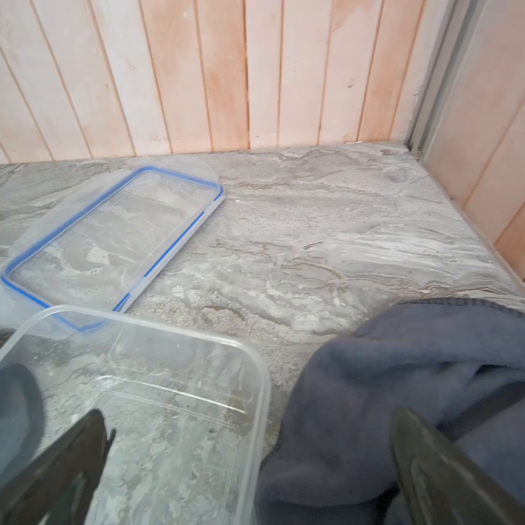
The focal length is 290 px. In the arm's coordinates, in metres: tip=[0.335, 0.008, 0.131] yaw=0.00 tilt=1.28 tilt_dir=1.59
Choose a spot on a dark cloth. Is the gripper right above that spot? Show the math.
Dark cloth: at (463, 386)
Where the gripper would land: (264, 493)
Gap right in the image ≈ 0.108 m
Gap up in the image ≈ 0.037 m
Image right, in the arm's axes = (cos(yaw), sin(yaw)) = (cos(0.00), sin(0.00)) = (1.000, 0.000)
Image up, in the arm's axes = (-sin(yaw), cos(yaw)) = (0.000, 1.000)
Move = gap right × image right + gap up × image up = 0.108 × (1.000, 0.000) + 0.037 × (0.000, 1.000) = (0.108, 0.037) m
Target = tip + move = (0.335, 0.008) + (0.108, 0.037) = (0.443, 0.045) m
Length of the move = √(0.108² + 0.037²) = 0.114 m
Lined up (within 0.02 m)? 0.114 ≥ 0.02, so no
